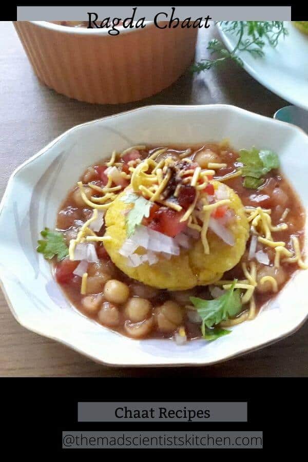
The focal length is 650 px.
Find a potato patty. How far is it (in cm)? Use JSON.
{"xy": [187, 260], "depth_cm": 27.4}
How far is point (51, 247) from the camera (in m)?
0.290
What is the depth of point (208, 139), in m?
0.317
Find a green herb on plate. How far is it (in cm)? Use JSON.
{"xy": [245, 41], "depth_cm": 34.2}
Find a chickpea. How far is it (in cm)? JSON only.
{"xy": [169, 316], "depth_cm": 27.0}
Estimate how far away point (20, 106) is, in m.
0.367
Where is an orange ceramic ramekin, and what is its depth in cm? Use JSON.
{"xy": [106, 59], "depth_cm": 31.9}
